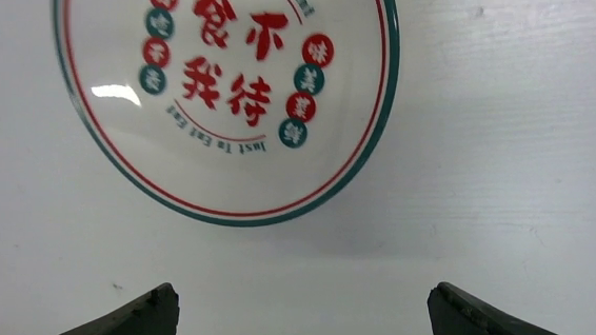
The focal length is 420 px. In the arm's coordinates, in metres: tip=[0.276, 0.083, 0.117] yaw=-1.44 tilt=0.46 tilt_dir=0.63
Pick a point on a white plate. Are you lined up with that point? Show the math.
White plate: pixel (235, 91)
Spot straight below the gripper: (351, 176)
Gap right in the image ~ -0.074 m
Gap up in the image ~ 0.050 m
Image right, in the arm's axes = (cos(yaw), sin(yaw)) = (cos(-1.44), sin(-1.44)) = (0.130, -0.991)
Image up, in the arm's axes = (-sin(yaw), cos(yaw)) = (0.991, 0.130)
Move = gap right * image right + gap up * image up = -0.074 * (0.130, -0.991) + 0.050 * (0.991, 0.130) = (0.040, 0.080) m
Target = tip + move = (0.276, 0.083) + (0.040, 0.080) = (0.316, 0.163) m
Distance to move = sqrt(0.040**2 + 0.080**2) = 0.089 m
Lined up (within 0.02 m)? 0.089 >= 0.02, so no
